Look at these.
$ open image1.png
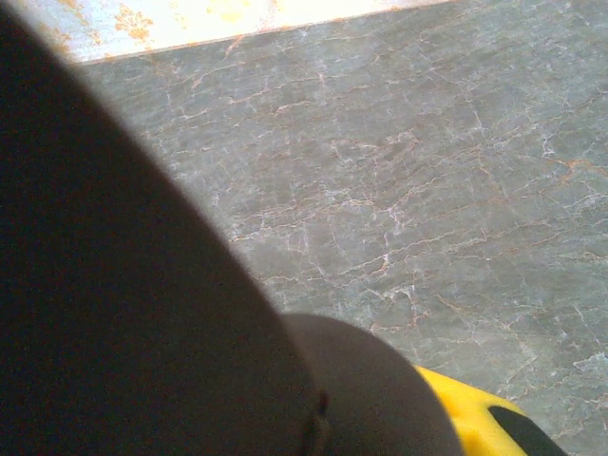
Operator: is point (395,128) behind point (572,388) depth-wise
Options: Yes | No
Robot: Yes
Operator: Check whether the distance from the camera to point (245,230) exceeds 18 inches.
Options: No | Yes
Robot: No
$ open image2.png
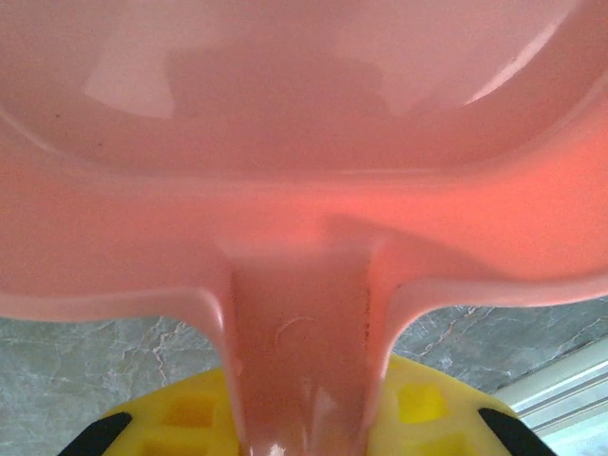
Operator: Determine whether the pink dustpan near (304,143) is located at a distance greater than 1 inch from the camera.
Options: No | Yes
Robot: Yes
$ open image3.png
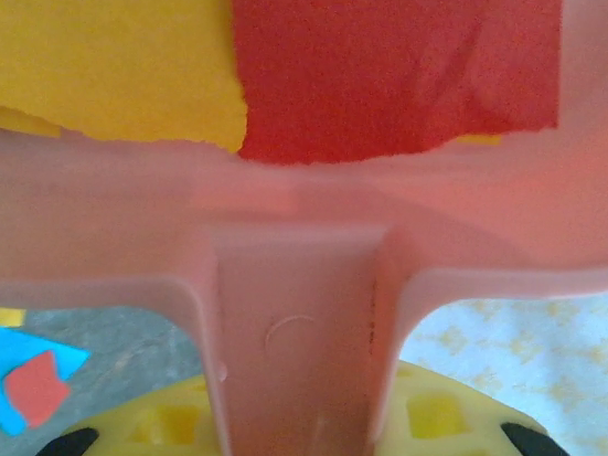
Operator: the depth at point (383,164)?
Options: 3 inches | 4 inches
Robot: 3 inches
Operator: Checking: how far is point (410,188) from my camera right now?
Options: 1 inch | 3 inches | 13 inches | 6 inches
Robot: 3 inches
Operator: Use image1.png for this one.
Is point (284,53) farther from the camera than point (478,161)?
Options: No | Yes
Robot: Yes
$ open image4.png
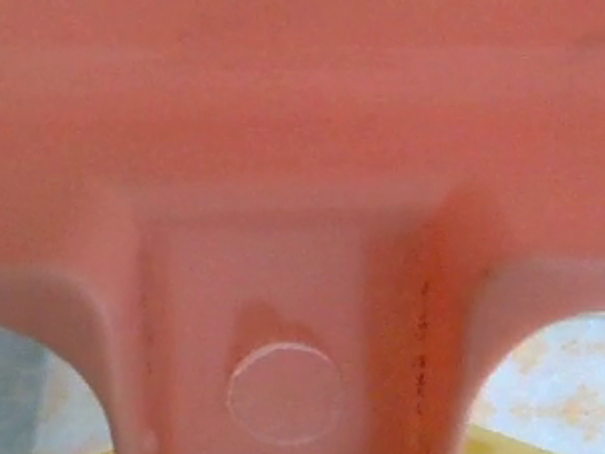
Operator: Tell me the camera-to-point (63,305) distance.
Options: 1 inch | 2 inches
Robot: 2 inches
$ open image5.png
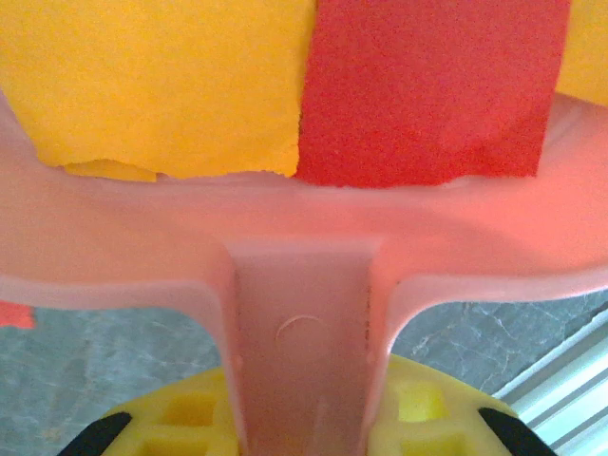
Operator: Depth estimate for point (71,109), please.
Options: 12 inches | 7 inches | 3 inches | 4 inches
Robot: 3 inches
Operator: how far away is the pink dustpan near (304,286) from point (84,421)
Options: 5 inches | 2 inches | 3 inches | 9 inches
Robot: 9 inches
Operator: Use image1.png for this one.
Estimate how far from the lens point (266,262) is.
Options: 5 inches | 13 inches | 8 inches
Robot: 13 inches
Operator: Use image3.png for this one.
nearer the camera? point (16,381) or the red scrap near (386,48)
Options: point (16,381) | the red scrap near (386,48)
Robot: the red scrap near (386,48)
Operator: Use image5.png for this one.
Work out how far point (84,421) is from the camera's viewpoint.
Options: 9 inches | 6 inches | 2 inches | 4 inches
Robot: 9 inches
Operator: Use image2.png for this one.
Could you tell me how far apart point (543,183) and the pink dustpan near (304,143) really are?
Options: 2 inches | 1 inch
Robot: 2 inches
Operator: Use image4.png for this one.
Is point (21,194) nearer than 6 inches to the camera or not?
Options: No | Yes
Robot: Yes
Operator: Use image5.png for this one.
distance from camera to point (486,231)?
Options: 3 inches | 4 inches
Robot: 3 inches
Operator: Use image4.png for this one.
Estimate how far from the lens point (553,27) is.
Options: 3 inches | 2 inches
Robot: 3 inches
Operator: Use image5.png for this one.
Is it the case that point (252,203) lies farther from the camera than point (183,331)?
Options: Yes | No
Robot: No
